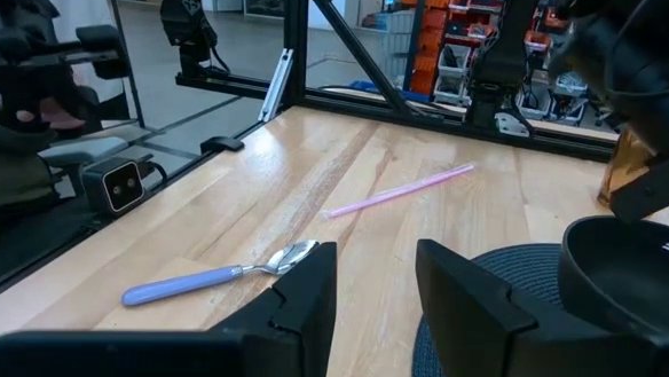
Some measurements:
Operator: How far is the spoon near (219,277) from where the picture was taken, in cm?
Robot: 31.6 cm
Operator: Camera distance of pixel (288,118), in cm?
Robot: 67.7 cm
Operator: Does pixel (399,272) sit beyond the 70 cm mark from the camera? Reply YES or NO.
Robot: NO
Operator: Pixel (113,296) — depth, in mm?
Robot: 297 mm
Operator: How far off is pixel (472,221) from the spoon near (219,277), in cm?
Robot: 28.2 cm
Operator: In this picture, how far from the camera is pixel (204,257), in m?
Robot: 0.345 m
